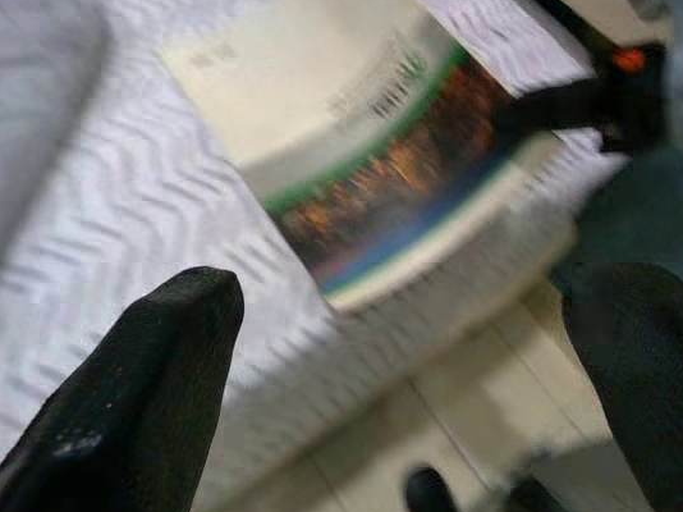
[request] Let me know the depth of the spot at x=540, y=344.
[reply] About 88.2 cm from the camera.
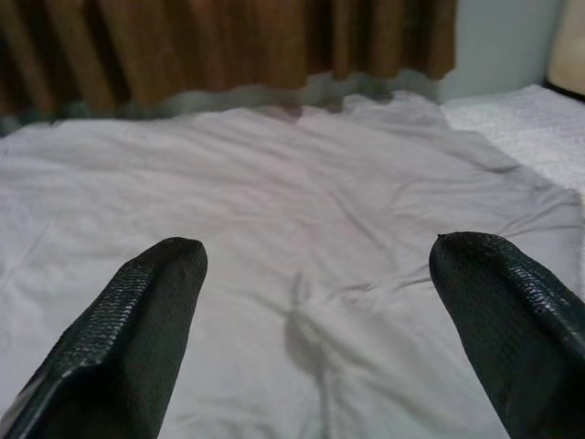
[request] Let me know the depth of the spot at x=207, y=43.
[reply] About 98.7 cm from the camera.
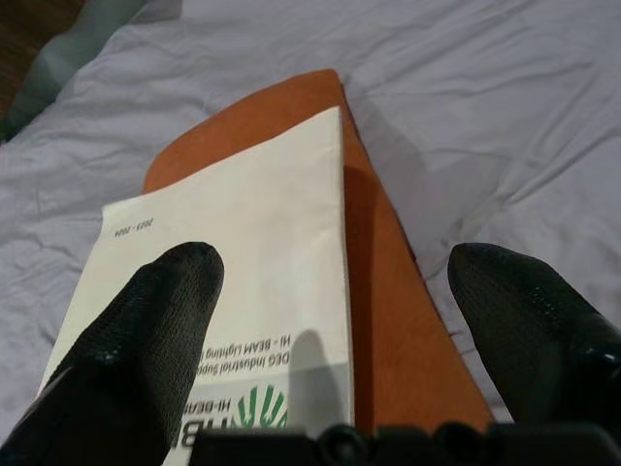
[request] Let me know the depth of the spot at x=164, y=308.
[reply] About 6.9 cm from the camera.
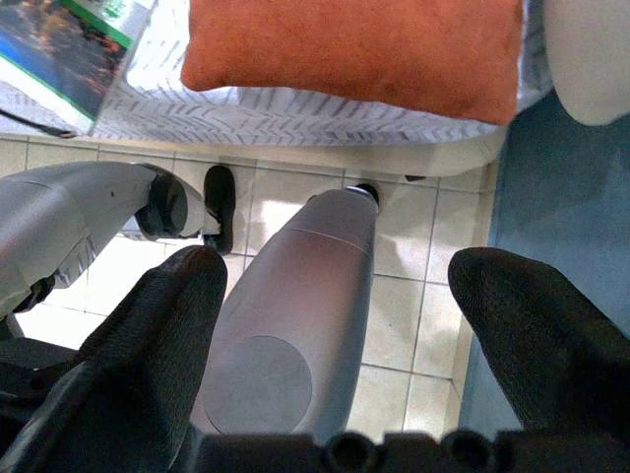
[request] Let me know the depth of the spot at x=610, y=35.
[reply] About 21.4 cm from the camera.
